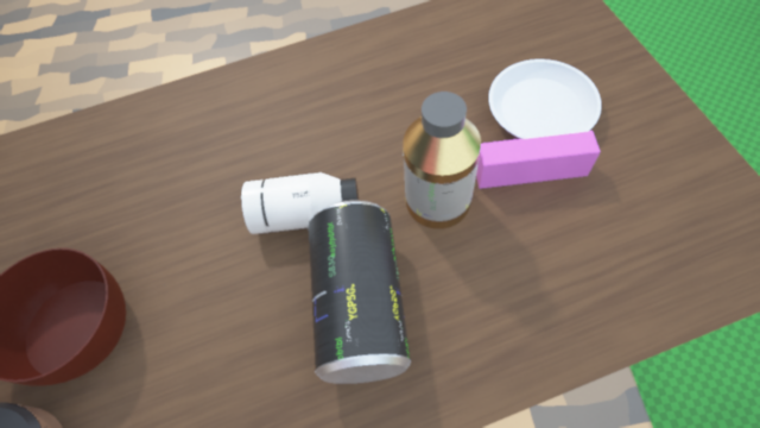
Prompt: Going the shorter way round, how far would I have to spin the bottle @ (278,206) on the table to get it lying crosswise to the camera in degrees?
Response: about 6 deg

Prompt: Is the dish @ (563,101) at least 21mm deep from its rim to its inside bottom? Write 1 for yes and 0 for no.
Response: 0

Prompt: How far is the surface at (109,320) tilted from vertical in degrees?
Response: about 2 deg

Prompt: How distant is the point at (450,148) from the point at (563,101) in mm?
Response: about 196mm

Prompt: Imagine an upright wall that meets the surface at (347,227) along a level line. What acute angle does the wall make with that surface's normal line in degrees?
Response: about 1 deg

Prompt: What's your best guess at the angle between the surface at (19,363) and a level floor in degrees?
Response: about 67 deg

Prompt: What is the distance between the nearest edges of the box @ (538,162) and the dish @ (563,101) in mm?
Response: about 5mm

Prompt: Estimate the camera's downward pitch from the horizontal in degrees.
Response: about 61 deg

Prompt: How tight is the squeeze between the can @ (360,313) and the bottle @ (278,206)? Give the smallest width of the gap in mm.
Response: about 6mm

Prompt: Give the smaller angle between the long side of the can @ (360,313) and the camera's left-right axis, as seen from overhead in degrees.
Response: about 84 deg

